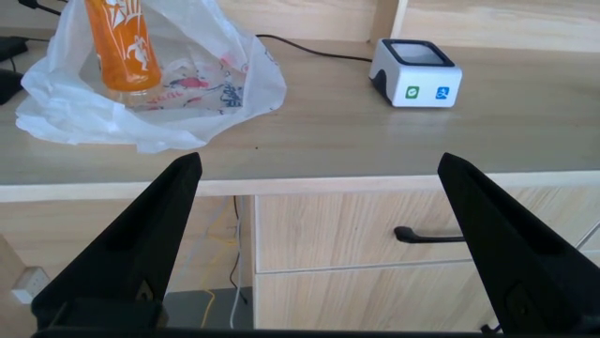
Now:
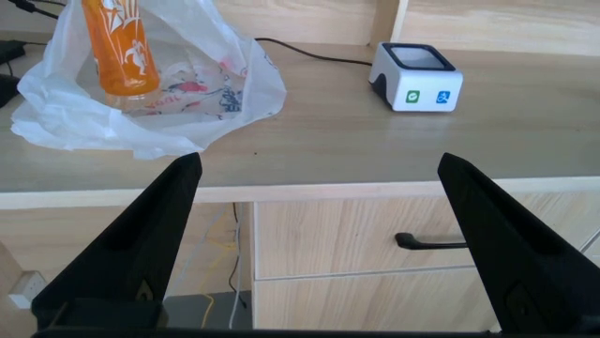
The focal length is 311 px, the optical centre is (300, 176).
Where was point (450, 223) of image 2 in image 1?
[448, 218]
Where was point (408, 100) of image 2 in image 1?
[407, 96]
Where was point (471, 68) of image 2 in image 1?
[470, 64]
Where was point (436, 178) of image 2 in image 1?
[435, 174]
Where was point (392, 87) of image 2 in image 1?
[392, 83]
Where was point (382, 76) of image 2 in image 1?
[381, 72]
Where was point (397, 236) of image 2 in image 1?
[396, 229]
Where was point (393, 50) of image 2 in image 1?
[393, 46]
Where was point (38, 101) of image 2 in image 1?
[42, 96]
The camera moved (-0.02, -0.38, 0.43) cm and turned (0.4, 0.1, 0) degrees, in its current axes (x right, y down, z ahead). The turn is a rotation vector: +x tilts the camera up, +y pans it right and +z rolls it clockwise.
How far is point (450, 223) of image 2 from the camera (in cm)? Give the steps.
In image 1: (448, 218)
Lens distortion: small
With the camera's turn undone = (448, 218) rotated by (-0.4, -0.1, 0) degrees = (447, 220)
Shift in x = 447 - 450 = -3 px, too small to triangulate
Depth ≈ 35.2 cm
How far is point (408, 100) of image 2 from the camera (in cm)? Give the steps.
In image 1: (407, 96)
Lens distortion: small
With the camera's turn undone = (407, 96) rotated by (-0.4, -0.1, 0) degrees = (406, 98)
Shift in x = 406 - 408 = -2 px, too small to triangulate
Depth ≈ 41.5 cm
